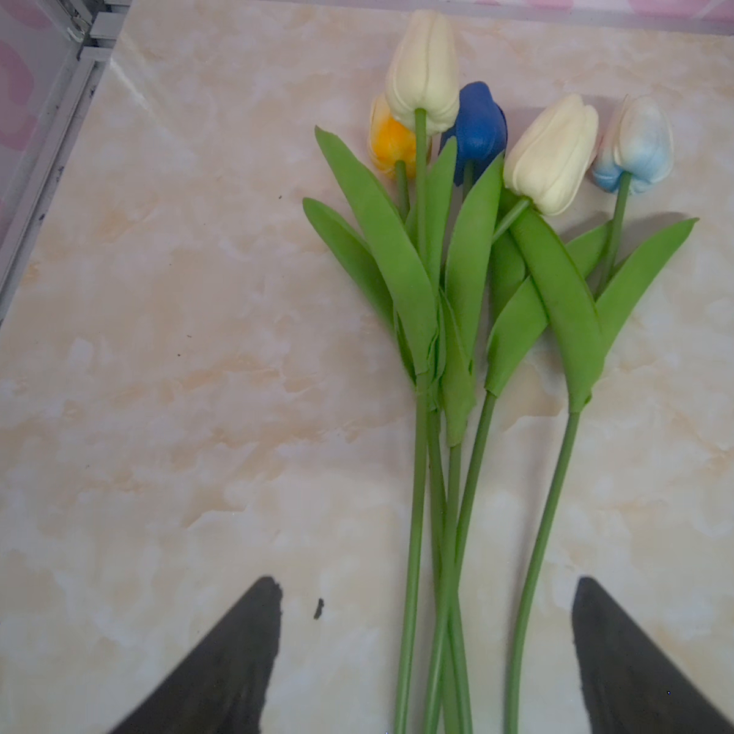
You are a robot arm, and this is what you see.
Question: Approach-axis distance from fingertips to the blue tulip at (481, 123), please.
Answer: Approximately 15.5 centimeters.

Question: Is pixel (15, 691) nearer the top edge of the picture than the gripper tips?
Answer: No.

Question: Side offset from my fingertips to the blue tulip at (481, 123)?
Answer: Maybe 3.0 centimeters to the right.

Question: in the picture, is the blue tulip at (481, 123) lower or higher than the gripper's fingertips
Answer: In the picture, the blue tulip at (481, 123) appears higher than the gripper's fingertips.

